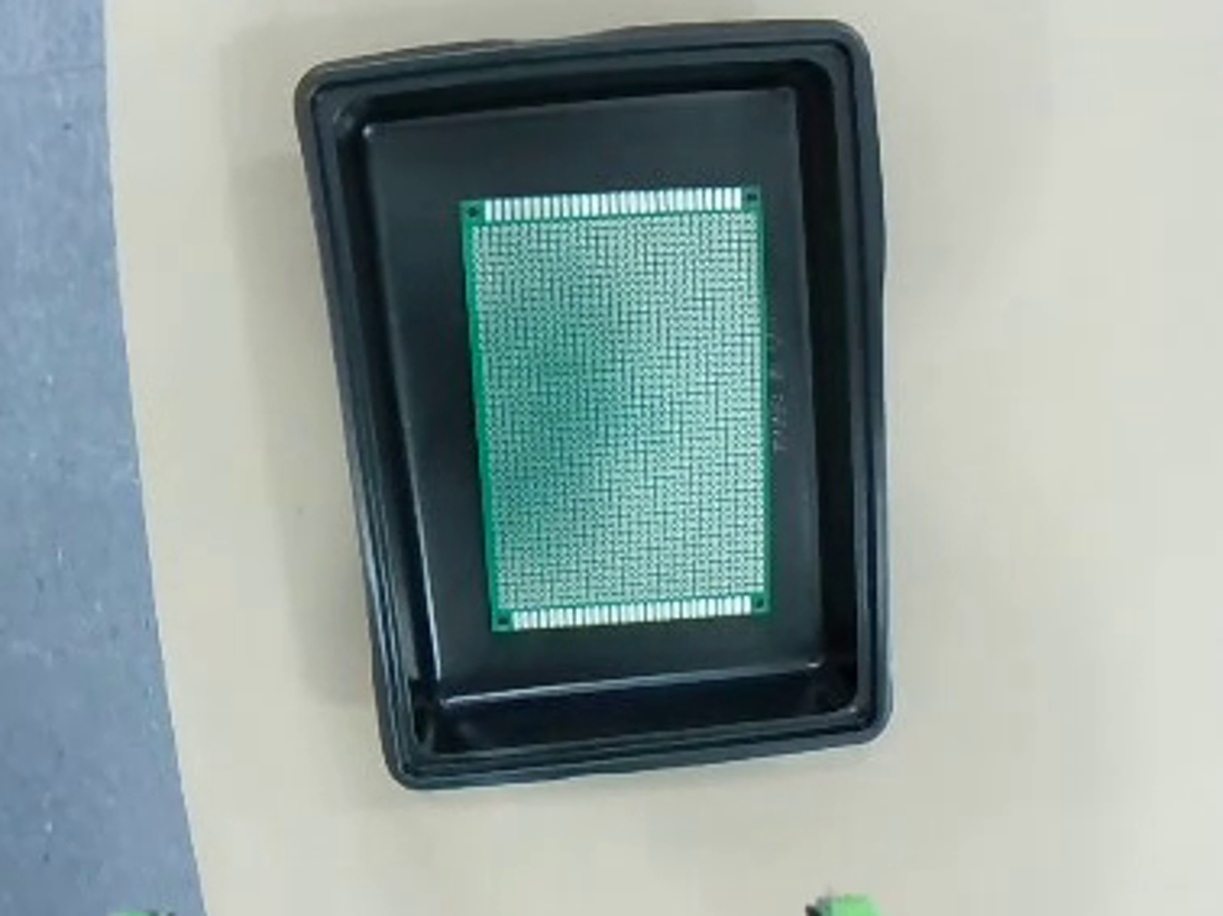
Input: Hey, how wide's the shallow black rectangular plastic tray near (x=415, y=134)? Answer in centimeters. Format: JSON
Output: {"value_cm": 13.4}
